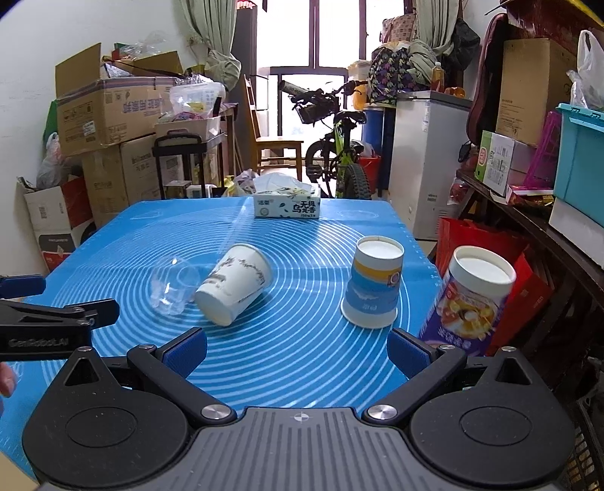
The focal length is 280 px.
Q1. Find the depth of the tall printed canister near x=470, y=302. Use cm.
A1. The camera is 17.3 cm from the tall printed canister near x=470, y=302.

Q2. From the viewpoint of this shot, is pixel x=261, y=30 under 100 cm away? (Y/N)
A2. N

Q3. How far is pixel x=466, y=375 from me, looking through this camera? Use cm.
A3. Somewhere near 7.8 cm.

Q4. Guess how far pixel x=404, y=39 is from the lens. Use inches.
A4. Approximately 61.4 in.

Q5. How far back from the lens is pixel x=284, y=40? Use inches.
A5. Around 87.2 in.

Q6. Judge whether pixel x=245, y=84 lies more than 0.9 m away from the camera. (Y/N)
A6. Y

